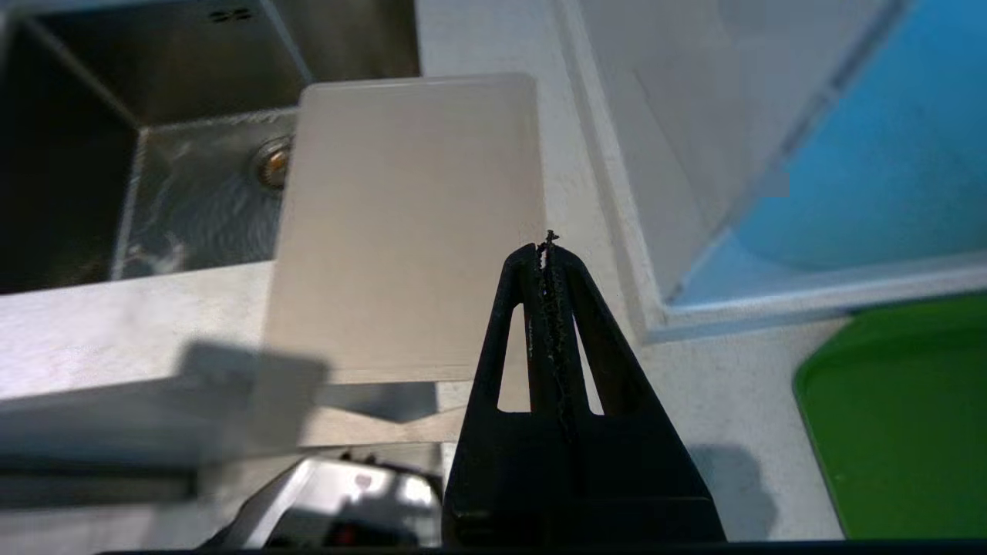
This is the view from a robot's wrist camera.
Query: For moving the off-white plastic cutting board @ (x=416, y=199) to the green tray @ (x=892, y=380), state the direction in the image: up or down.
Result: Down
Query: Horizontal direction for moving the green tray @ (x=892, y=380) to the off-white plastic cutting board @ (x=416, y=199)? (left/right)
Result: Left
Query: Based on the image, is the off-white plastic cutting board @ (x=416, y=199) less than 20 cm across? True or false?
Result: False
